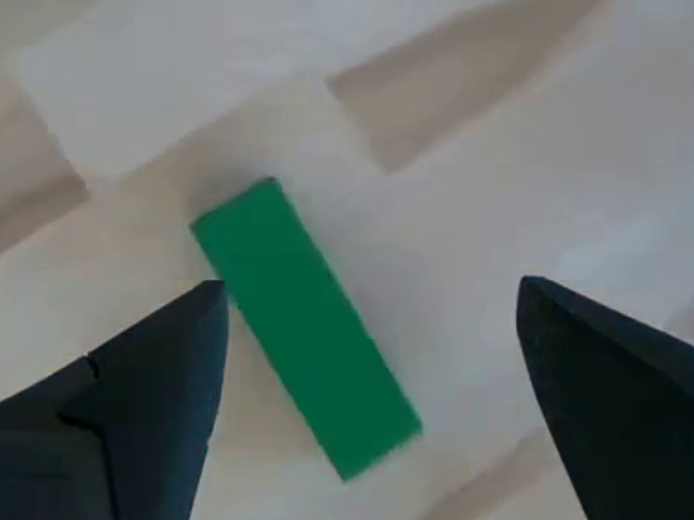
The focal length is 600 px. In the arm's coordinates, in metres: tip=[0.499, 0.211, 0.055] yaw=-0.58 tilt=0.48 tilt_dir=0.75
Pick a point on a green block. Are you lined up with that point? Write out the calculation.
Green block: at (303, 326)
Going straight down, the gripper lands at: (344, 290)
Offset right in the image ≈ -0.010 m
Offset up in the image ≈ -0.008 m
Image right, in the arm's axes = (cos(yaw), sin(yaw)) = (cos(-0.58), sin(-0.58)) = (0.836, -0.548)
Image up, in the arm's axes = (-sin(yaw), cos(yaw)) = (0.548, 0.836)
Move = offset right · image right + offset up · image up = -0.010 · (0.836, -0.548) + (-0.008) · (0.548, 0.836) = (-0.013, -0.001) m
Target = tip + move = (0.499, 0.211) + (-0.013, -0.001) = (0.486, 0.210) m
Length of the move = √((-0.013)² + (-0.001)²) = 0.013 m
Lined up (within 0.02 m)? 0.013 < 0.02, so yes
